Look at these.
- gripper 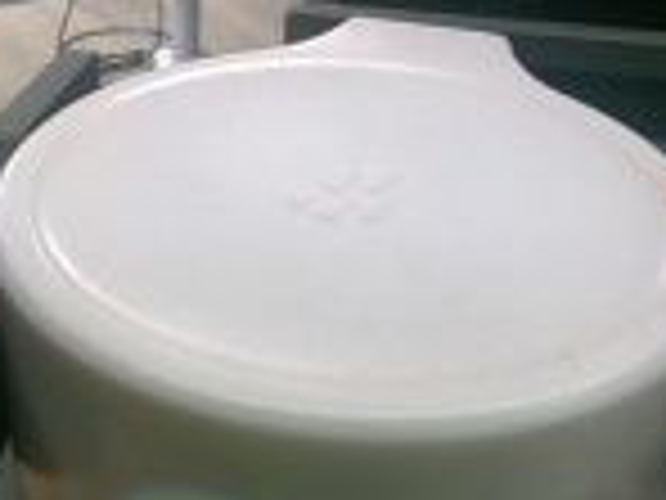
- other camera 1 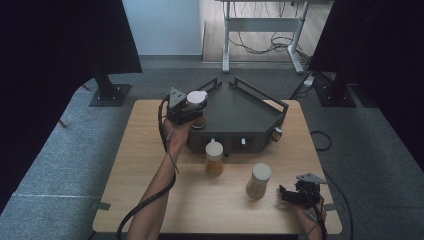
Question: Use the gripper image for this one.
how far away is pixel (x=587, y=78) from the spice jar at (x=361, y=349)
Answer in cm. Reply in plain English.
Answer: approx 29.4 centimetres

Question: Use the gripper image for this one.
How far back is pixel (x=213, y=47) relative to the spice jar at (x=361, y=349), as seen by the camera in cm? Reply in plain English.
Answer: Roughly 225.2 centimetres.

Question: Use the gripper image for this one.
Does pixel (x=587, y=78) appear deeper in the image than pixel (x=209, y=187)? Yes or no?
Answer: Yes

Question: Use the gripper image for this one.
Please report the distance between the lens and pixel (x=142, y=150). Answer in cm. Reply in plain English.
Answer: Approximately 8.0 centimetres.

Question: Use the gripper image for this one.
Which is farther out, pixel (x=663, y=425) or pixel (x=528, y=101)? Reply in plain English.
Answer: Farther: pixel (x=528, y=101)

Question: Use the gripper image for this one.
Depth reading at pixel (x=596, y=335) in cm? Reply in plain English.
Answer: Roughly 6.7 centimetres from the viewpoint.

